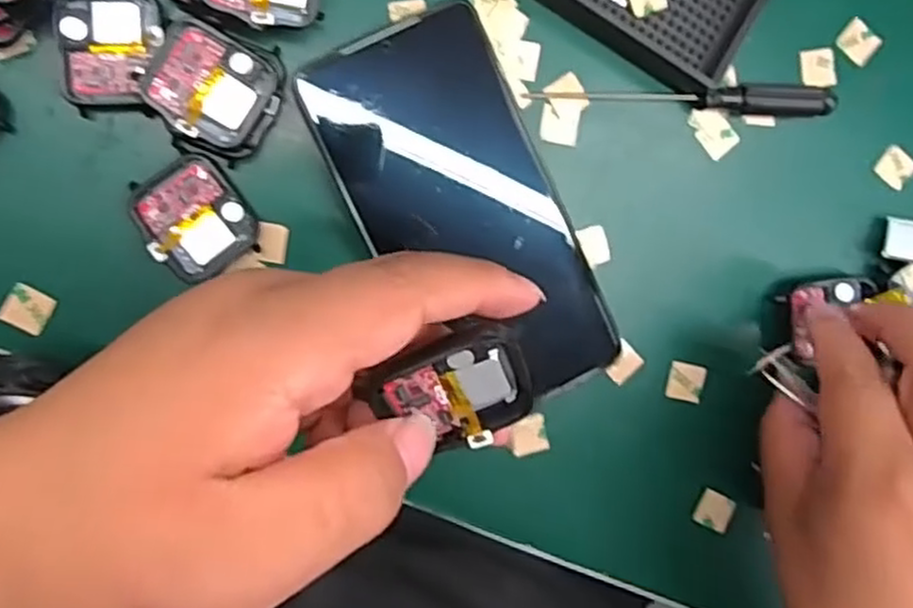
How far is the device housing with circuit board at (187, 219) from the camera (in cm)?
28.4
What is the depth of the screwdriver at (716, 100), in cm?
30.8
